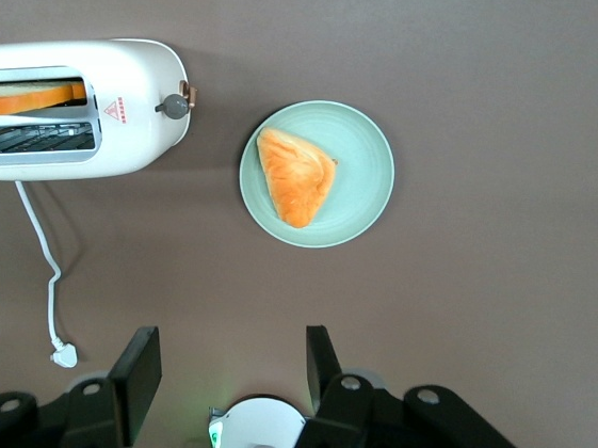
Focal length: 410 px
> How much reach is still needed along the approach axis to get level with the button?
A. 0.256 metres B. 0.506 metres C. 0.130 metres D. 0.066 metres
A.
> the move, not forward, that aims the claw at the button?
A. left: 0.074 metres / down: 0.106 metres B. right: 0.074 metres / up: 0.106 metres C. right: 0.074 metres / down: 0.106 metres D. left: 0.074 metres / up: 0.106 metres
D.
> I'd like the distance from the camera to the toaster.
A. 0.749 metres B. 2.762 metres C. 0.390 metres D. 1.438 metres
C.
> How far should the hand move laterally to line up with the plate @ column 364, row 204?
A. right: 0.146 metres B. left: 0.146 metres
A.
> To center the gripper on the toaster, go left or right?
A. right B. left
B.
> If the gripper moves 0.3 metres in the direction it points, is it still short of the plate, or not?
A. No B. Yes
B.
